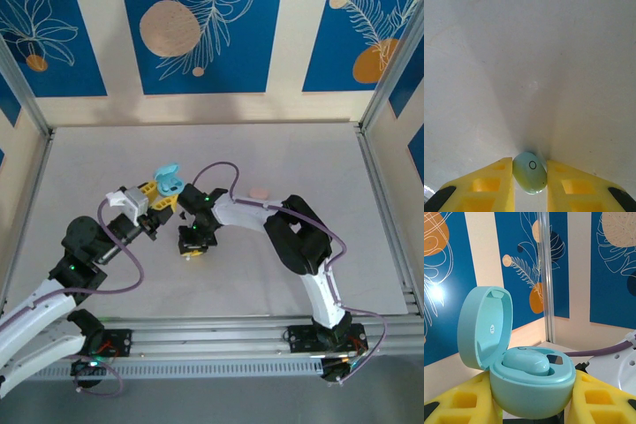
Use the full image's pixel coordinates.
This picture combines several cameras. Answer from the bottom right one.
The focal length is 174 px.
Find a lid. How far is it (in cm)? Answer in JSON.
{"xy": [484, 329], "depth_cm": 9.1}
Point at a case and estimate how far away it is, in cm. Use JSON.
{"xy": [530, 388], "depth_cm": 6.2}
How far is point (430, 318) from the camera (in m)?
0.551
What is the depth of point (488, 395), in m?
0.066
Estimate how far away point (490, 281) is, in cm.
69.2
